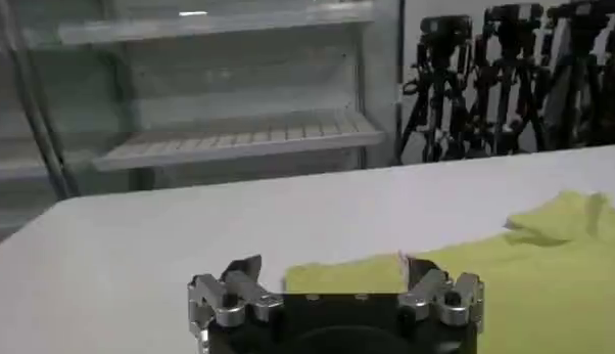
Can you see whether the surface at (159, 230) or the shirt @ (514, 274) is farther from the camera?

The more distant is the surface at (159, 230).

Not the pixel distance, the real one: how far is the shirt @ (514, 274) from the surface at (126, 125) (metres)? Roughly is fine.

That's roughly 1.37 m.

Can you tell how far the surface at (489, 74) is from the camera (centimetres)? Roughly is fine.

It's 114 cm away.

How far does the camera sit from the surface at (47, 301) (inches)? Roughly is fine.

It's 14 in away.

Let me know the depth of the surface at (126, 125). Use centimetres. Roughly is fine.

Looks like 131 cm.

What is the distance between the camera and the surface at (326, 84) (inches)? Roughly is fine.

I'd say 54 in.

